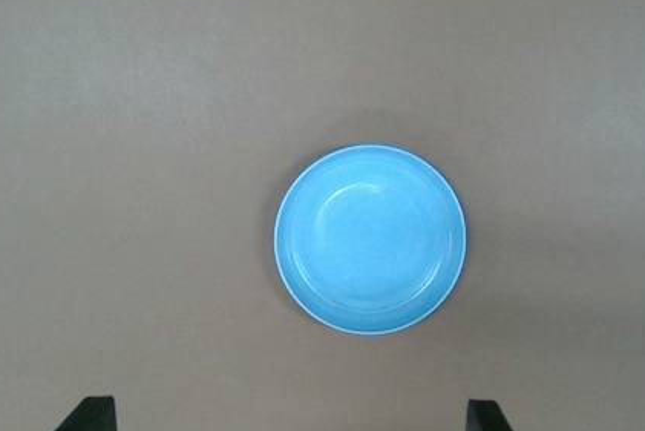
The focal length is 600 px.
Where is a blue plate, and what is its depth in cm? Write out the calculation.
Pixel: (368, 240)
Edges: (302, 307), (438, 171)
Apparent span = √((438 - 302)² + (307 - 171)²) = 192 px
Physical span ≈ 20.0 cm
Depth = focal length × physical span / apparent span = 600 × 20.0 / 192 = 62.5 cm
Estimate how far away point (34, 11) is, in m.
0.615
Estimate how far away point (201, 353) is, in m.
0.658
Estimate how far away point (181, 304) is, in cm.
65.1
